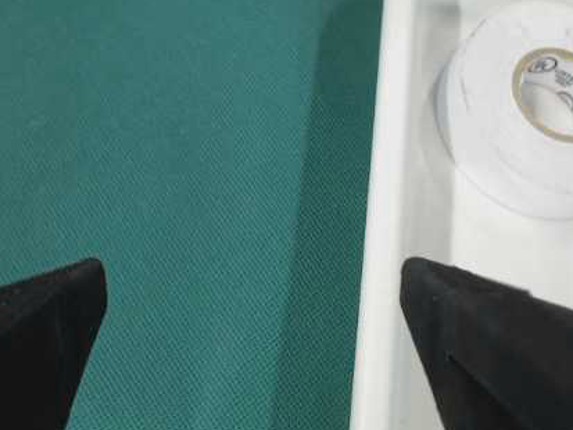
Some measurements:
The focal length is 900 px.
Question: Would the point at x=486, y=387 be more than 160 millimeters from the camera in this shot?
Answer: No

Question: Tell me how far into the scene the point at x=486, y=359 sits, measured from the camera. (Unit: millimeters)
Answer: 115 millimeters

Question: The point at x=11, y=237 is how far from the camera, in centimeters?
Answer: 26.5 centimeters

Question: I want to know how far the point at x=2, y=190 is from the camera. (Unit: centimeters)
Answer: 27.0 centimeters

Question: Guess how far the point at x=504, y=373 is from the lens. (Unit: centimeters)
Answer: 10.8 centimeters

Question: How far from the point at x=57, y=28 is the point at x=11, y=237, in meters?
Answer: 0.075 meters

